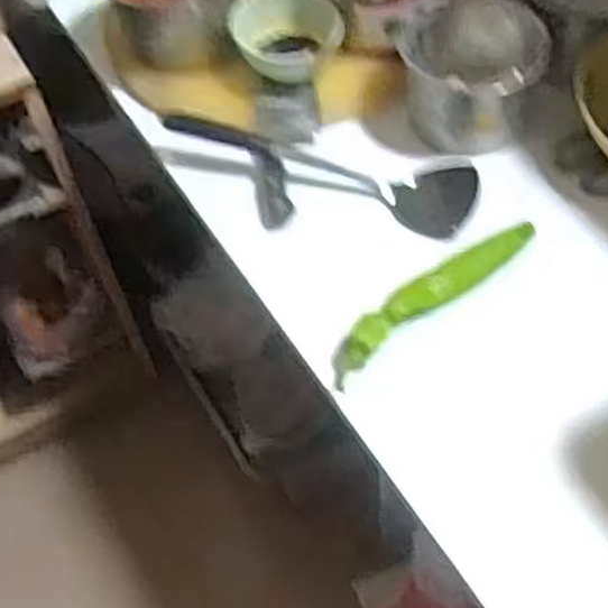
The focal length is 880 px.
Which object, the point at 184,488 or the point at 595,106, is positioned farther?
the point at 184,488

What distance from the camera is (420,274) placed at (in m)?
0.846

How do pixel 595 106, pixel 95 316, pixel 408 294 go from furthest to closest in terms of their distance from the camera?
pixel 95 316
pixel 595 106
pixel 408 294

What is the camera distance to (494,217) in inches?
34.45

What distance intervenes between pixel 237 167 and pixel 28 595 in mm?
870

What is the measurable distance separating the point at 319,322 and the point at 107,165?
0.653m

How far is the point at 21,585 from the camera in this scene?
1.449 meters

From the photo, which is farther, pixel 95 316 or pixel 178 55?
pixel 95 316

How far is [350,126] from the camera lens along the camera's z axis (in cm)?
98.2

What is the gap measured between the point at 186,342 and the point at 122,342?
0.908 ft

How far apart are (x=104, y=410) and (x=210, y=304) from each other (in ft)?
1.423

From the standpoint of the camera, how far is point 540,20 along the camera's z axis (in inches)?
36.20

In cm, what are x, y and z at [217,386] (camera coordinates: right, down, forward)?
(-12.2, 12.2, 128.3)

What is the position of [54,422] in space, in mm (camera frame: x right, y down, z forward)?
(-419, 206, 1537)

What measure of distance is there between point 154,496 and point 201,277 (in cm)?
47.8

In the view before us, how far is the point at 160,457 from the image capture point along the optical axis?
4.973ft

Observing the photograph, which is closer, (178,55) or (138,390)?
(178,55)

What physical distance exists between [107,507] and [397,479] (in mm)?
883

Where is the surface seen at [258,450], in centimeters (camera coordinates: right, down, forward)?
(-6.3, 21.2, 126.1)

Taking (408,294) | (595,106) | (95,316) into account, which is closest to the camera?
(408,294)

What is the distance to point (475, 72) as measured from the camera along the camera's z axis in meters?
0.947

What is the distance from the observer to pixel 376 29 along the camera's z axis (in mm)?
962

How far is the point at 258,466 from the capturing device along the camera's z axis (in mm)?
1289
